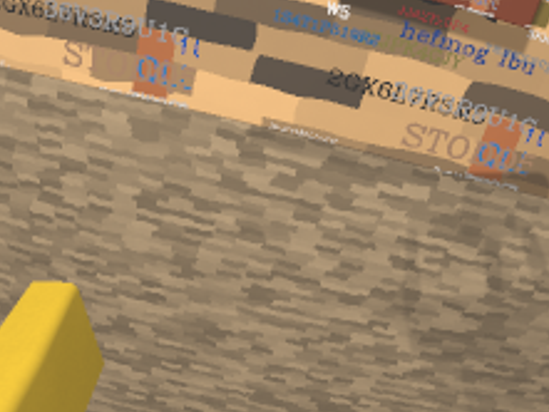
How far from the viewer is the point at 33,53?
1.194 feet

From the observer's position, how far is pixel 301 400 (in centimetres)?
192.6

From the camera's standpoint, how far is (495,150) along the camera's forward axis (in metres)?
0.363

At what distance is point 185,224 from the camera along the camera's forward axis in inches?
63.33

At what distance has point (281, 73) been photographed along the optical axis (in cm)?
35.4

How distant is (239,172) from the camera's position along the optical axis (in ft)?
4.948
